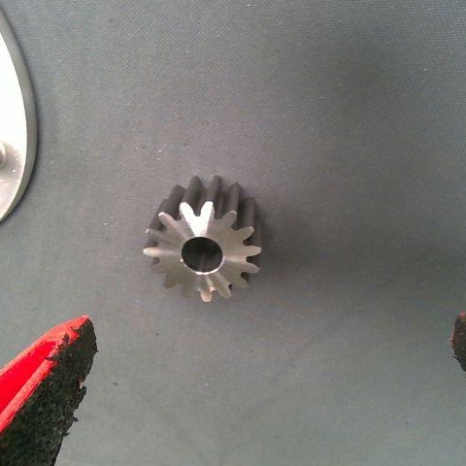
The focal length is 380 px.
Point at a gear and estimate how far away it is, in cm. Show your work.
Location: (204, 243)
Opposite edges: (202, 184), (202, 299)
Apparent size = 299 - 184 = 115 px
Physical size ≈ 4.4 cm
Distance = focal length × physical size / apparent size = 380 × 4.4 / 115 = 14.5 cm
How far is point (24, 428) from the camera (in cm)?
6.6
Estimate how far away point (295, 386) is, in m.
0.201
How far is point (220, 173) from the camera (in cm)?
14.4
